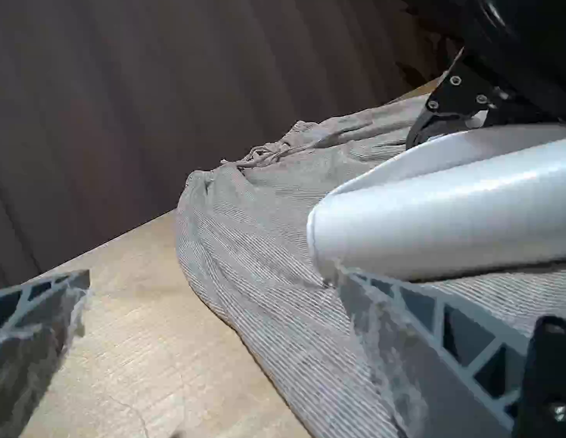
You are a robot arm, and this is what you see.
Camera-to-lint roller near column 453, row 213 range? Reply in plain English.
The distance between the lens and the lint roller near column 453, row 213 is 160 mm.
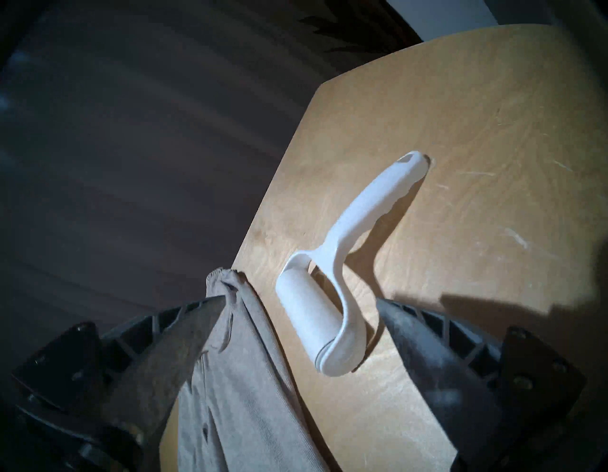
Camera-to-roller near column 312, row 323 range? Reply in plain English.
The distance between the lens and the roller near column 312, row 323 is 184 mm.
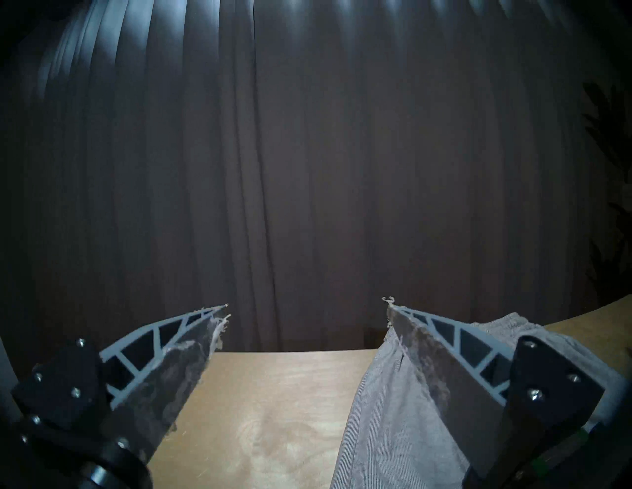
Camera-to-pixel column 521, row 227 range? Reply in plain English.
The distance between the lens and pixel column 521, row 227 is 929 mm.
